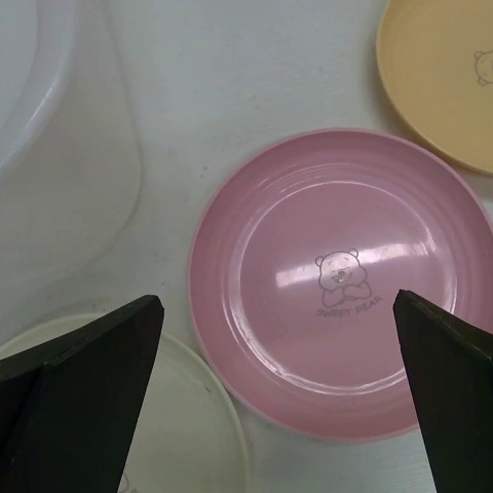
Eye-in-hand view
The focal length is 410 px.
To move the pink plate at (346, 277) toward the middle of the image, do I slide it left or right?
left
Which side, left or right, should the arm veer to deliberately nudge the pink plate at (346, 277)?
right
